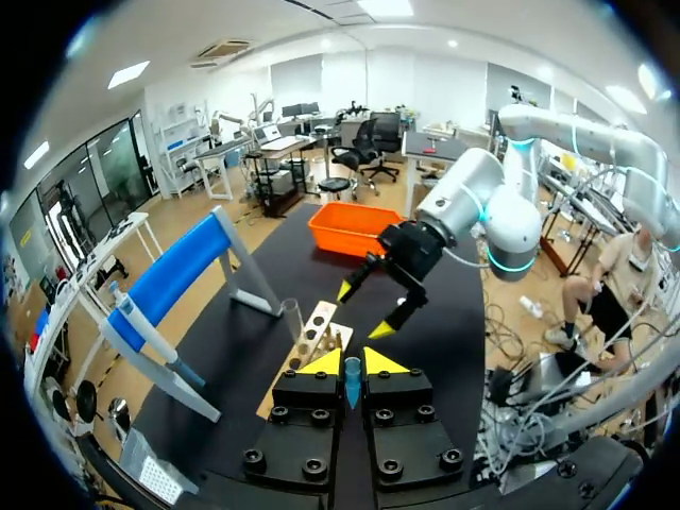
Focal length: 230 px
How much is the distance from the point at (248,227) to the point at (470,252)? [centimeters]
approx 218.6 centimeters

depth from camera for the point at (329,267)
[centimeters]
Around 61.8 centimeters.

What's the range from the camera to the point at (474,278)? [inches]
That's 22.6 inches.

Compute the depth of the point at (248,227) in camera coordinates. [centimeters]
Looks like 221.7 centimeters.

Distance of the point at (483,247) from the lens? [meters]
1.803 meters.

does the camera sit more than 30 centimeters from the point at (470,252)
yep

